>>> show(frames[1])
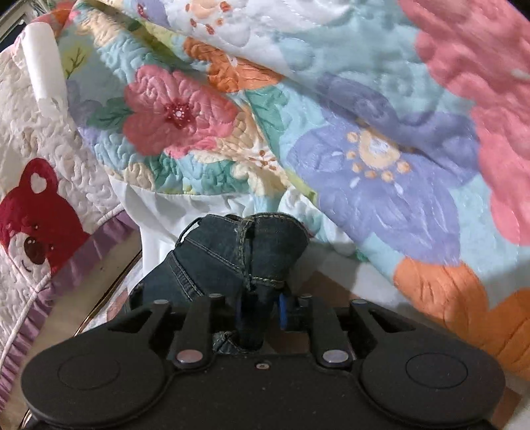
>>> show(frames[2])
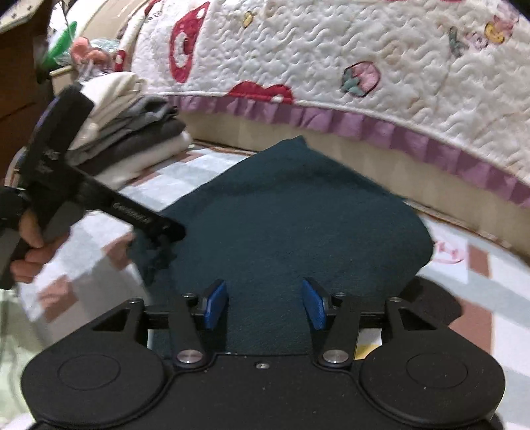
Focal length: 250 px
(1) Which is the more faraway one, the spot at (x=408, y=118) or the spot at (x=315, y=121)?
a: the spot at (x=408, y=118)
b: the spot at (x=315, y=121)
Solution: b
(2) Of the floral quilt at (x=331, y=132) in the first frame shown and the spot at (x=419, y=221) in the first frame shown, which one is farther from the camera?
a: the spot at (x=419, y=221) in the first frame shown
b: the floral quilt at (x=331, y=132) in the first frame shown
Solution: b
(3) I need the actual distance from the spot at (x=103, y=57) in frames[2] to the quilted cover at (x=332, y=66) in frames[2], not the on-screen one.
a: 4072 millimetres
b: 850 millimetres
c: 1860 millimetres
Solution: b
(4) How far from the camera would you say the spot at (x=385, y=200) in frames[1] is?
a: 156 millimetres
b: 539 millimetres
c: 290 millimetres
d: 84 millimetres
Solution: a
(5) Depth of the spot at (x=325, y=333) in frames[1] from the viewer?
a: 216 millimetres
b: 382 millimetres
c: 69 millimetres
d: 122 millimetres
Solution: c
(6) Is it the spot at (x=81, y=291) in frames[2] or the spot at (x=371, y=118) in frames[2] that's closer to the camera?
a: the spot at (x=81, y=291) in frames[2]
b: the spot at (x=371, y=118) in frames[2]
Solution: a
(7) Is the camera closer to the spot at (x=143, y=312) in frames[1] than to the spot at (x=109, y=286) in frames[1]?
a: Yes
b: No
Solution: a
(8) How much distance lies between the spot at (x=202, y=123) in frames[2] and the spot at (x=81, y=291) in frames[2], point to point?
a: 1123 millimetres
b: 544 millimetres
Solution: b
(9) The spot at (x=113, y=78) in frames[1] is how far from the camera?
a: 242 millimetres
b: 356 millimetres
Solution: a
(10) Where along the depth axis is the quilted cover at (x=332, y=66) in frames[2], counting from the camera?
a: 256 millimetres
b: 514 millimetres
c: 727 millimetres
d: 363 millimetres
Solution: d
